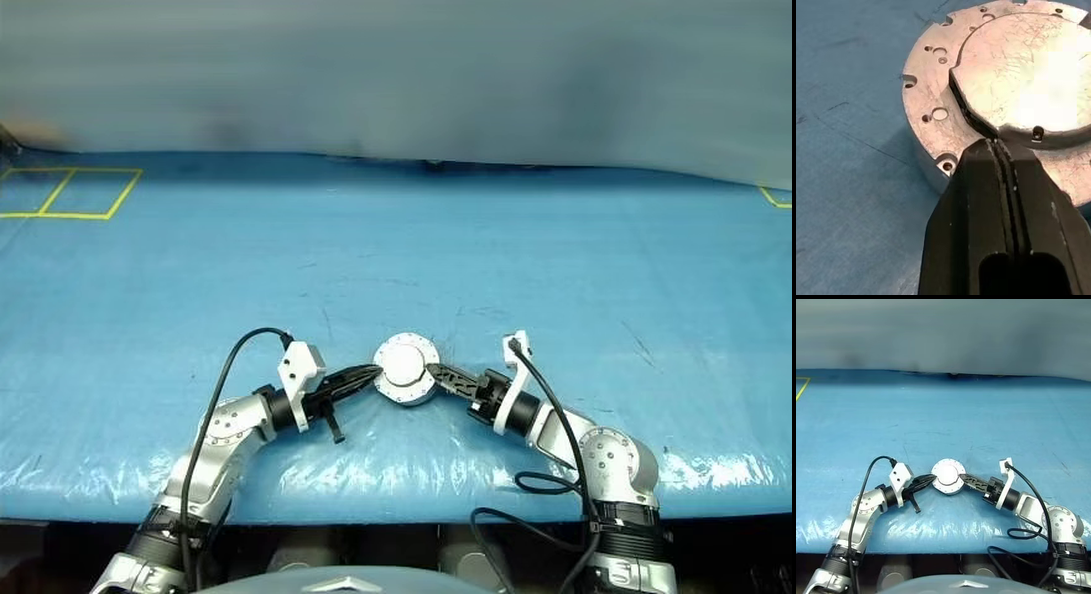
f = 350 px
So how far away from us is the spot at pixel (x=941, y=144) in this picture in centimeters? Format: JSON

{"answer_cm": 11.3}

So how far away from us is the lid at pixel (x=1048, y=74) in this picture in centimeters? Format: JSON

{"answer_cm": 12.0}

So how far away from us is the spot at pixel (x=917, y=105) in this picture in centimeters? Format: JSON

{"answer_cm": 12.1}

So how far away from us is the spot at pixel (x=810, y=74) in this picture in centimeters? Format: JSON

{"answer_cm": 18.8}

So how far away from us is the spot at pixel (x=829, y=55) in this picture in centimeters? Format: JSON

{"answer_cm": 20.3}

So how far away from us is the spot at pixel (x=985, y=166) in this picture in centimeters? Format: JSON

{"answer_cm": 7.8}

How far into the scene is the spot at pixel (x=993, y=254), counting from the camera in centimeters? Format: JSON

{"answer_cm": 5.9}

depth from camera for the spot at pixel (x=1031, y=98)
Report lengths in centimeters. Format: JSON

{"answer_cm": 11.5}

